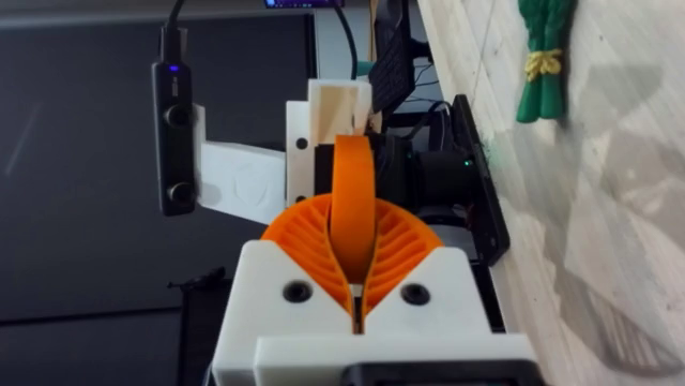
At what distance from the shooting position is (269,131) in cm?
128.6

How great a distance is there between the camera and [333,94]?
215mm

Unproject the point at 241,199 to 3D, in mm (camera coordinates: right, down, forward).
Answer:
(-72, 9, 268)

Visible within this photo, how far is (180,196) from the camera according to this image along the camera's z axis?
25.8 centimetres

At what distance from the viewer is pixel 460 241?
1.650 ft

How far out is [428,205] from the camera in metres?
0.45

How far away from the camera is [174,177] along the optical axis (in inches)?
10.05

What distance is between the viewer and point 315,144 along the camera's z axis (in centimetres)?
22.9

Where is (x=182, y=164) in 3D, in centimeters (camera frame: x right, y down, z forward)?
(-10.8, -1.5, 25.7)

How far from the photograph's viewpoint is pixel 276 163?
0.26 metres

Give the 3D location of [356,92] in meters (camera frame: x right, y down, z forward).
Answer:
(0.005, -0.052, 0.214)

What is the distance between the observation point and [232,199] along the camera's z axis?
26.9 cm
